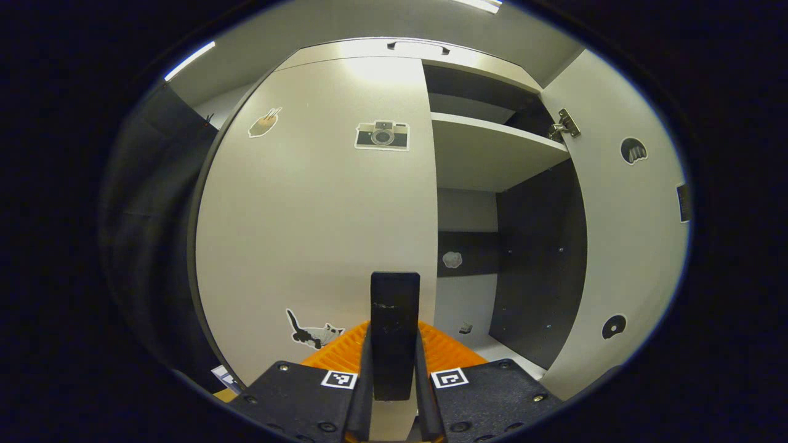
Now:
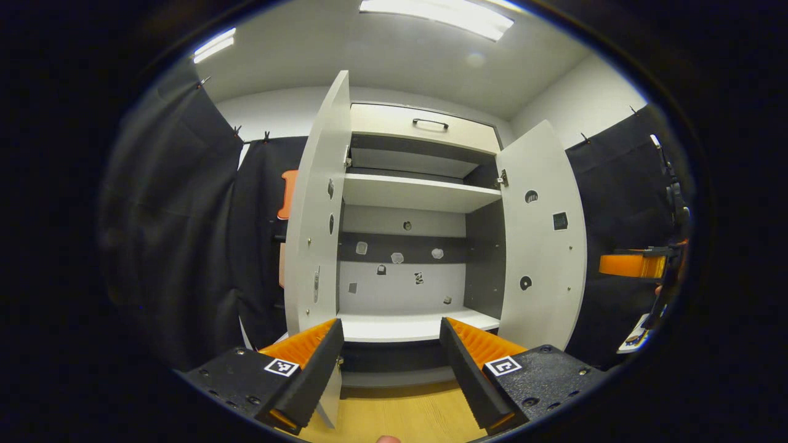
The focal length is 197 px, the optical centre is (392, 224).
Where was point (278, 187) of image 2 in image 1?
hidden
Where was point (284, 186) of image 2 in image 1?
hidden
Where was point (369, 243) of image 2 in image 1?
hidden
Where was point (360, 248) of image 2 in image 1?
hidden
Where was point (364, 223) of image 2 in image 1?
hidden
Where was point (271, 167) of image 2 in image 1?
hidden
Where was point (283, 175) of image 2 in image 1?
hidden
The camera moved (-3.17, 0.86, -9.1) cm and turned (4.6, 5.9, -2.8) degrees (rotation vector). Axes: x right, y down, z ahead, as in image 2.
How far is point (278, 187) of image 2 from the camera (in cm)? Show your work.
In image 1: hidden, so can't triangulate
Estimated depth ≈ 63.6 cm
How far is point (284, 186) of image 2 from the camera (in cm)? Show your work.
In image 1: hidden, so can't triangulate
Estimated depth ≈ 63.9 cm
